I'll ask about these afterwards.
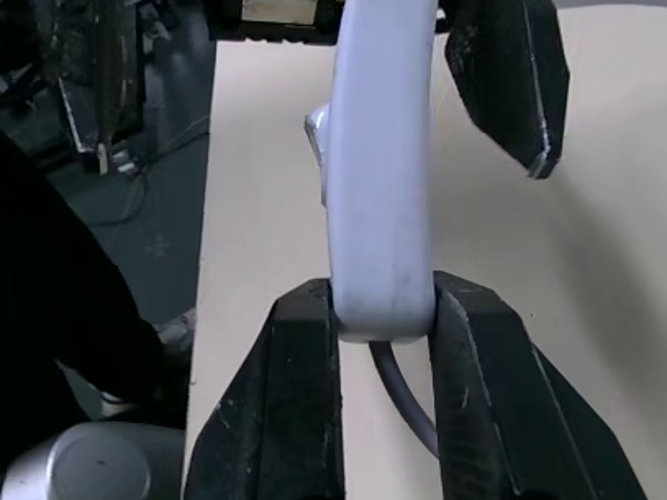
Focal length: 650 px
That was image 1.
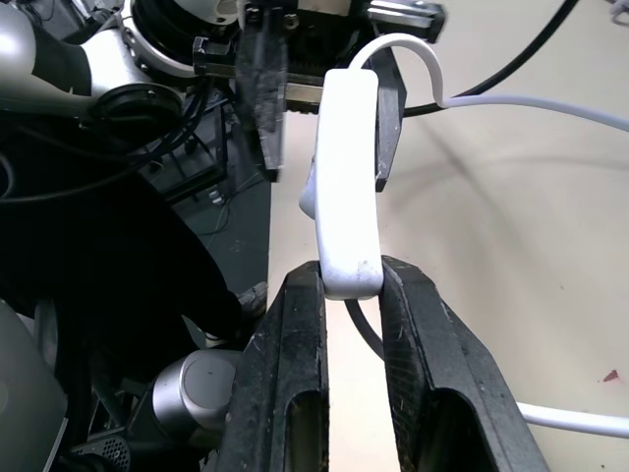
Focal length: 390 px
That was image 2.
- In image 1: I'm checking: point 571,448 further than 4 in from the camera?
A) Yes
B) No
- B
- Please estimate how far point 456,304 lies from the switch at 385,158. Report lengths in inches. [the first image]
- 0.9 in
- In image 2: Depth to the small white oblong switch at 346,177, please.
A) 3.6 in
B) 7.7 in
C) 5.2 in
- A
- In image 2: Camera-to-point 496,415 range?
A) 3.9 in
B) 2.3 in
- B
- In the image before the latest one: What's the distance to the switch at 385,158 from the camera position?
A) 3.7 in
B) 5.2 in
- A
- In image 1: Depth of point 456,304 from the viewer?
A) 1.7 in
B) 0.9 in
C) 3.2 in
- C
